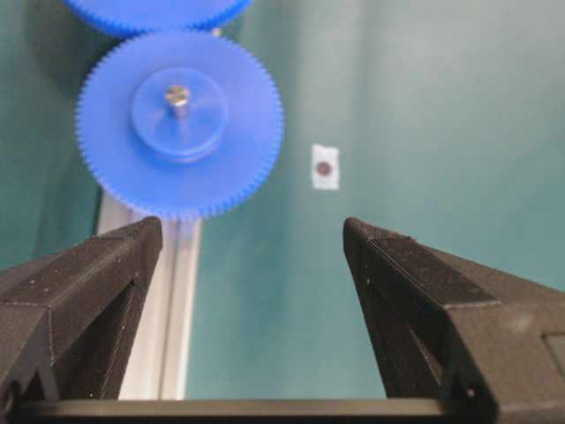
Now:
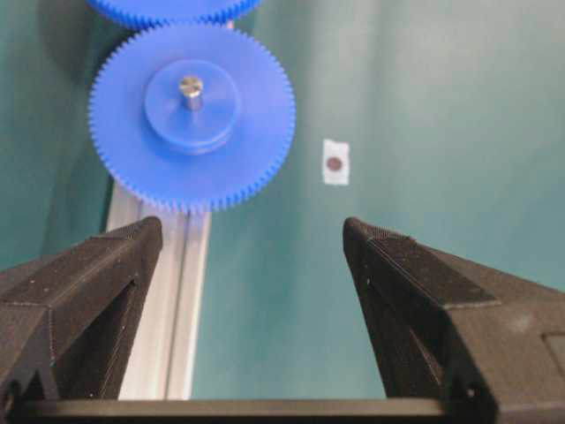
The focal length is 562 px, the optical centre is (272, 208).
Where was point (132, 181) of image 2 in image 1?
[122, 190]
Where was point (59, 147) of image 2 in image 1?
[48, 157]
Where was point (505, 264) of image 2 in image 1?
[495, 265]
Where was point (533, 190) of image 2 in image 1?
[522, 190]
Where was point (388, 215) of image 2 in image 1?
[378, 218]
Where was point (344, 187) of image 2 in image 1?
[334, 191]
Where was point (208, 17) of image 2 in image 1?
[193, 24]
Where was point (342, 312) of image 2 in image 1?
[334, 316]
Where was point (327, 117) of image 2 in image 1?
[315, 122]
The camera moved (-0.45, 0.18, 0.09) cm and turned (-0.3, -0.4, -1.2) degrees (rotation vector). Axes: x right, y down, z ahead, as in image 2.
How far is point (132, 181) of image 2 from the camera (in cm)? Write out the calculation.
Same point in image 1: (122, 190)
Lens distortion: small
Without the rotation = (122, 190) rotated by (0.3, 0.4, 1.2) degrees = (127, 184)
Parallax in x = 127 - 132 = -5 px, too small to triangulate
Depth by eye ≈ 32.4 cm
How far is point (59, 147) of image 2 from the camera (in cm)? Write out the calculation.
Same point in image 1: (48, 157)
Lens distortion: small
Without the rotation = (48, 157) rotated by (0.3, 0.4, 1.2) degrees = (54, 150)
Parallax in x = 54 - 59 = -5 px, too small to triangulate
Depth by eye ≈ 38.0 cm
